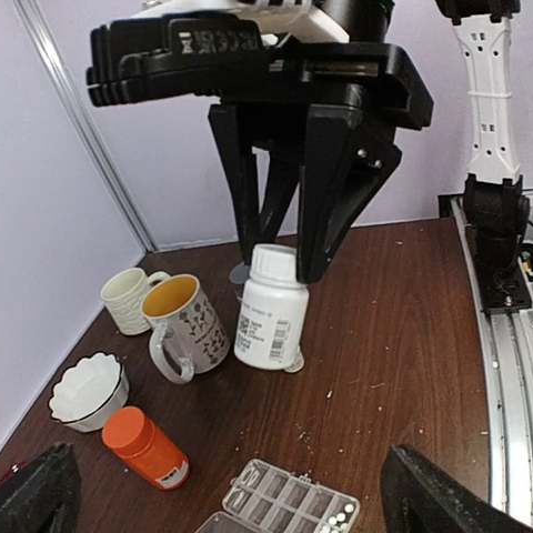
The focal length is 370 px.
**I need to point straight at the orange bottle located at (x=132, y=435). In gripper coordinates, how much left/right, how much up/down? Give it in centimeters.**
You'd move 9.5cm to the left and 18.9cm down.

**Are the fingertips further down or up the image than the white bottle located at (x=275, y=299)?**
In the image, the fingertips appear further down.

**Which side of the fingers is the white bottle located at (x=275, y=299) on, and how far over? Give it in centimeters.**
Probably 2.0cm to the right.

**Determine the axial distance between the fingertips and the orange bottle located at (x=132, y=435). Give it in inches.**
6.9in forward.

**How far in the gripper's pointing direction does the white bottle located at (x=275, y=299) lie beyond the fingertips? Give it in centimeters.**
8.7cm or so.

